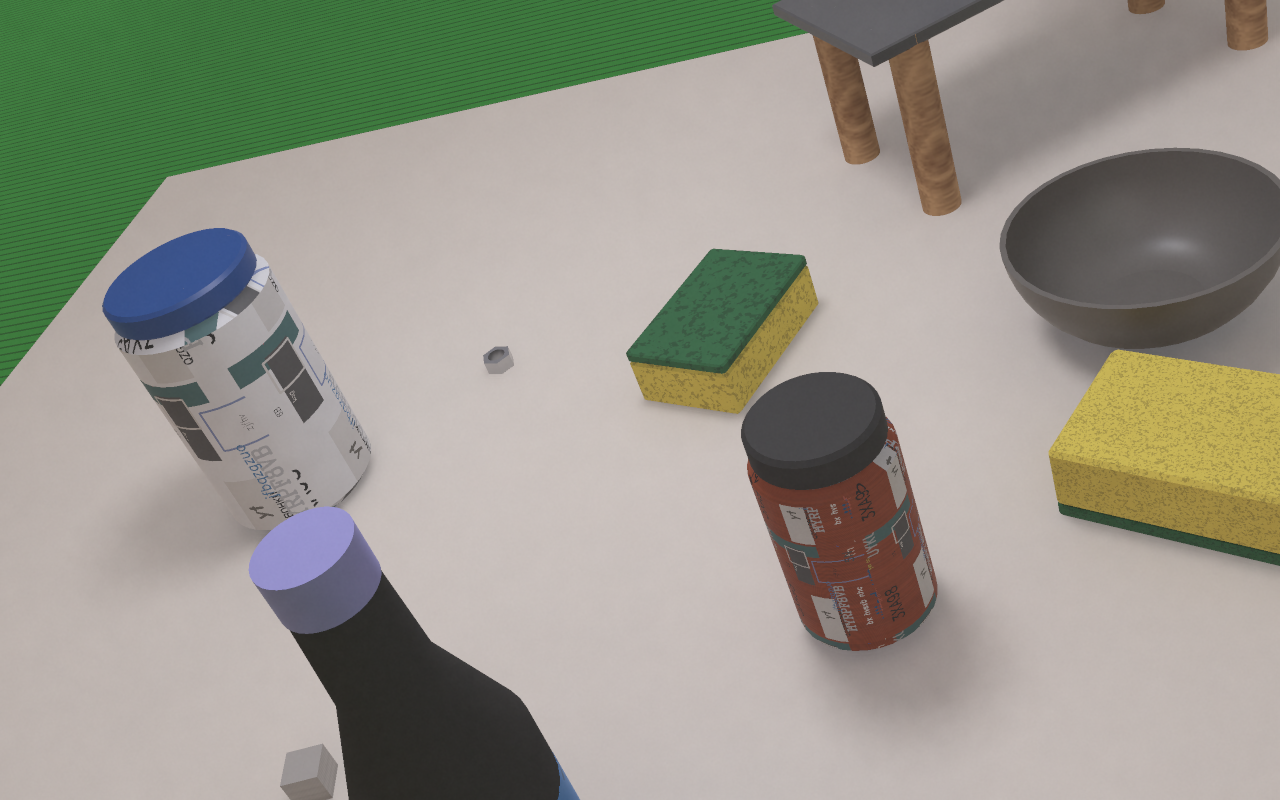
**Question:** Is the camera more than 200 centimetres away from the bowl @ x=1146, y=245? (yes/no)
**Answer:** no

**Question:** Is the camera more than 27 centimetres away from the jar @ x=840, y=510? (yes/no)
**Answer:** yes

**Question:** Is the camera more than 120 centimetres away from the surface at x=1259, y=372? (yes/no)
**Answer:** no

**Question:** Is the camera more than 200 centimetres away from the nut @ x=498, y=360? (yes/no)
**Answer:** no

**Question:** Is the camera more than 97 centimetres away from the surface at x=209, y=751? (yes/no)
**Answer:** no

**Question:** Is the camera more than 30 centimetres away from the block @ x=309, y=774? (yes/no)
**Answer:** yes

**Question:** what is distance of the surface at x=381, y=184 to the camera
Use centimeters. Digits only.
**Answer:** 108.8

